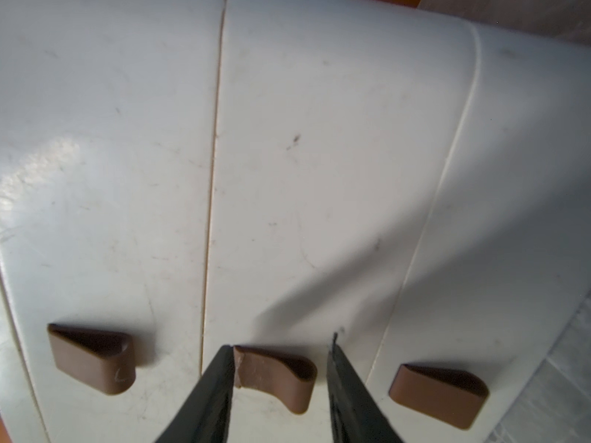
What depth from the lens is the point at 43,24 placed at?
0.06 meters

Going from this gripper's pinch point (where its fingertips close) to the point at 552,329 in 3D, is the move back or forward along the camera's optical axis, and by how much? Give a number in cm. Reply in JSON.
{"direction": "forward", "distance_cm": 1.9}

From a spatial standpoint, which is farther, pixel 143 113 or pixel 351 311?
pixel 351 311

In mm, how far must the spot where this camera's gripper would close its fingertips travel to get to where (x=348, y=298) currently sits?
34

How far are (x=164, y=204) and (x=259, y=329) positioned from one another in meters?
0.06

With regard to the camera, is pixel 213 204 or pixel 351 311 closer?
pixel 213 204

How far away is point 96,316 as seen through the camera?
0.10m

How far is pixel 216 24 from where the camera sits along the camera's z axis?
6.7 centimetres

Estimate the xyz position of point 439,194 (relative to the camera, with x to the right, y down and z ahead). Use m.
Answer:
(0.049, -0.009, 0.089)

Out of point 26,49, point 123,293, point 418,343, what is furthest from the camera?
point 418,343

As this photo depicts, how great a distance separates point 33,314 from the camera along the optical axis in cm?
9.2

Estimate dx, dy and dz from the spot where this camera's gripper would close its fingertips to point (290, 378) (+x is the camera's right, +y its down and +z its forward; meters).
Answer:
(0.004, 0.011, 0.007)

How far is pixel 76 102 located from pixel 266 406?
0.451ft

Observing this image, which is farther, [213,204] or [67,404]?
[67,404]

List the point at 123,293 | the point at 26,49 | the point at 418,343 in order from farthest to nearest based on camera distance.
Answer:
the point at 418,343 → the point at 123,293 → the point at 26,49

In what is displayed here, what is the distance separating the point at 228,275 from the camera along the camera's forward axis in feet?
0.30

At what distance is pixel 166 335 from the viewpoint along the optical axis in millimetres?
100

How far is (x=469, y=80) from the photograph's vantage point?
0.08 m

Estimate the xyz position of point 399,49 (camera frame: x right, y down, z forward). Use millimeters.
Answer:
(30, -46, 73)

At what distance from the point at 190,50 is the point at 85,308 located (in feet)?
0.32

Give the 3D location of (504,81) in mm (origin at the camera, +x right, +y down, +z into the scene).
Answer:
(62, -39, 78)

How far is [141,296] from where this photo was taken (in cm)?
9.3

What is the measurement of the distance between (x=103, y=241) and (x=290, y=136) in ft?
0.24

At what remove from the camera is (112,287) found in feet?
0.30

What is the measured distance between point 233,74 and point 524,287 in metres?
0.13

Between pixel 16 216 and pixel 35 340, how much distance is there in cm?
5.3

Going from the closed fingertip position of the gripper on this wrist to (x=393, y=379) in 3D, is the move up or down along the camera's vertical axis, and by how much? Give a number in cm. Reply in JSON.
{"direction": "down", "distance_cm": 1.9}
